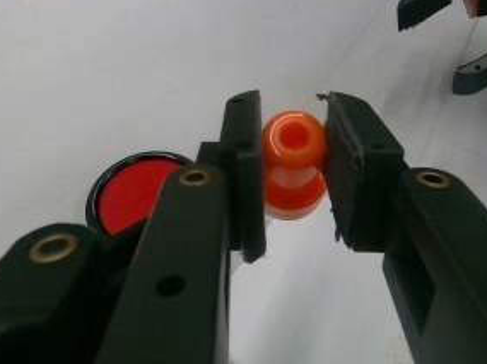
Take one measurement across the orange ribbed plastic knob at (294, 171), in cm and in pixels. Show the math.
True size ~ 3.5 cm
Opposite edges: (294, 111), (294, 219)
Size in the image = 219 - 111 = 108 px
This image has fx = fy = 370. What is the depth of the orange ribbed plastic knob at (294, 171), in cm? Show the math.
Distance = focal length * true size / size in the image = 370 * 3.5 / 108 = 12.0 cm
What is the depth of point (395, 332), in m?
0.190
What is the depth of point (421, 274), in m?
0.077
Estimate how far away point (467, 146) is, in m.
0.279
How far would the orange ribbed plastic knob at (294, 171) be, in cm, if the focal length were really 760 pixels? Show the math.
Distance = focal length * true size / size in the image = 760 * 3.5 / 108 = 24.6 cm
